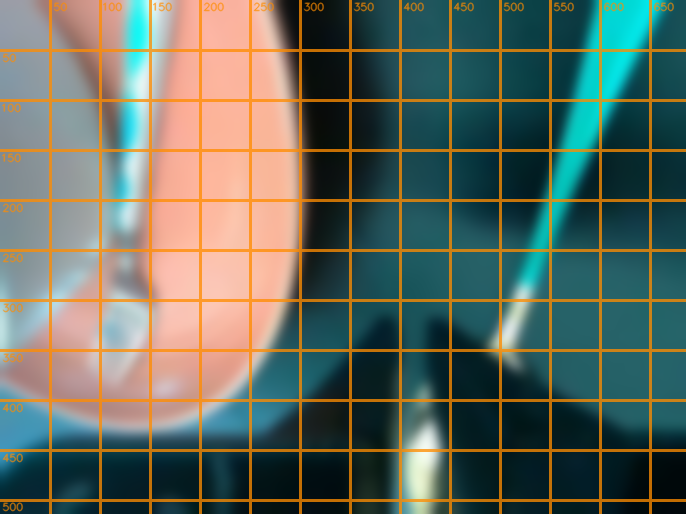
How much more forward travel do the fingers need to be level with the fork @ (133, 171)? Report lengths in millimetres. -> Close to 67 mm.
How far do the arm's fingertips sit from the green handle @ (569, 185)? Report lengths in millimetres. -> It measures 58 mm.
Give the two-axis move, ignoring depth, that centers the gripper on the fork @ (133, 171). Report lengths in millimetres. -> 95 mm left and 30 mm up in the gripper's frame.
